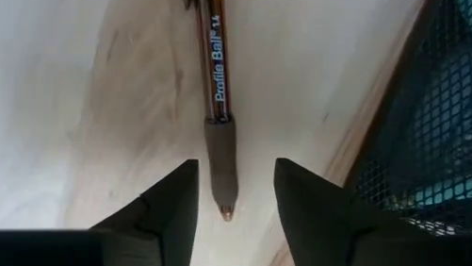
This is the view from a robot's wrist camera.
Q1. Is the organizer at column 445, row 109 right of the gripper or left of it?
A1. Right.

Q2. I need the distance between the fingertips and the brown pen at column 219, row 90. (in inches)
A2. approx 1.2 in

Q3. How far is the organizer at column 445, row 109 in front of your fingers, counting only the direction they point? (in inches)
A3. Roughly 0.6 in.

